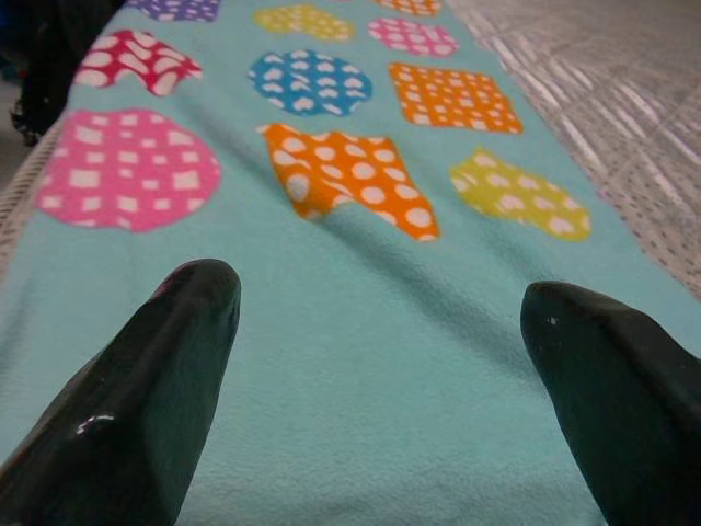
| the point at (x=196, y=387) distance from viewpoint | 7.4 centimetres |
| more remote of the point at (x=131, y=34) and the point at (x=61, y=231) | the point at (x=131, y=34) |
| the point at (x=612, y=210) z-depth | 38.6 centimetres |
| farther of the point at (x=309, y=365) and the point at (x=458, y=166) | the point at (x=458, y=166) |
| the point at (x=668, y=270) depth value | 35.3 centimetres |
